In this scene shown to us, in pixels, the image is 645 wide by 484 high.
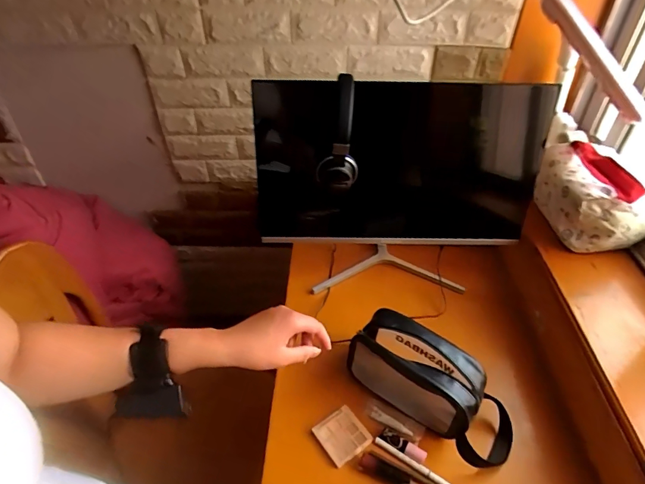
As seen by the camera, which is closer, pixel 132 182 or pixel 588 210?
pixel 588 210

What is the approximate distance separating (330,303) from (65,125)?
2.795ft

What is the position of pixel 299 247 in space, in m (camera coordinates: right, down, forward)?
(-0.050, 0.012, 0.882)

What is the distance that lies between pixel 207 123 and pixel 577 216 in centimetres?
87.4

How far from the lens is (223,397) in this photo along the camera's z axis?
1042 mm

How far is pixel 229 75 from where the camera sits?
985 mm

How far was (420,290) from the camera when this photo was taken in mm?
878

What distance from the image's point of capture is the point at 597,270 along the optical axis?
29.15 inches

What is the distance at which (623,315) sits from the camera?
67.4cm

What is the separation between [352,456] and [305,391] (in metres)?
0.13

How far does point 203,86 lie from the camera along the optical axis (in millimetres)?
993

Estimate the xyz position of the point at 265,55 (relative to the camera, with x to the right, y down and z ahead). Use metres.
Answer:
(-0.134, -0.433, 0.951)

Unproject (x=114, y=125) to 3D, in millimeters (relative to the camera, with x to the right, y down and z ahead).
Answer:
(-551, -309, 1082)

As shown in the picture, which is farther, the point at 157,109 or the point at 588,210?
the point at 157,109

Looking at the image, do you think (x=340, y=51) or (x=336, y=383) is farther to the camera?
(x=340, y=51)

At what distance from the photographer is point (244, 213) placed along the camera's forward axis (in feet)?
4.08

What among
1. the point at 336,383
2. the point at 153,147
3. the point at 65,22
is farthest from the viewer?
the point at 153,147

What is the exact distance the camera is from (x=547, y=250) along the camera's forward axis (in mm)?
790

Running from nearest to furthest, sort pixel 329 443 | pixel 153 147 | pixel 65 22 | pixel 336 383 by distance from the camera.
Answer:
1. pixel 329 443
2. pixel 336 383
3. pixel 65 22
4. pixel 153 147

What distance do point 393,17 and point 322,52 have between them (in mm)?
175

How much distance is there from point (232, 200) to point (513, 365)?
0.86m

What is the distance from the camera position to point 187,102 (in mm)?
1023

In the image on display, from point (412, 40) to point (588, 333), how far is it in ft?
2.37
